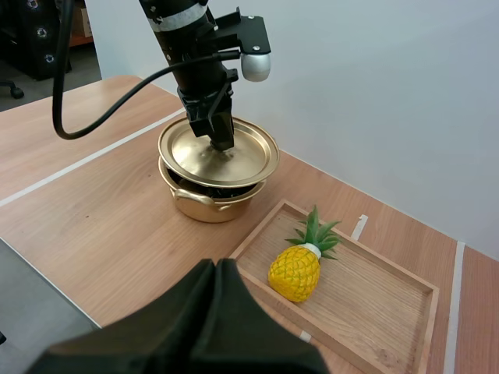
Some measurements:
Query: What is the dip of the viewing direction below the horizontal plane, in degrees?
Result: 43
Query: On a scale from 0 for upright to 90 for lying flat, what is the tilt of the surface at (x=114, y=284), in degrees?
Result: 90
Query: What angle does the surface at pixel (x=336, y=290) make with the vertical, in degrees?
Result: 89
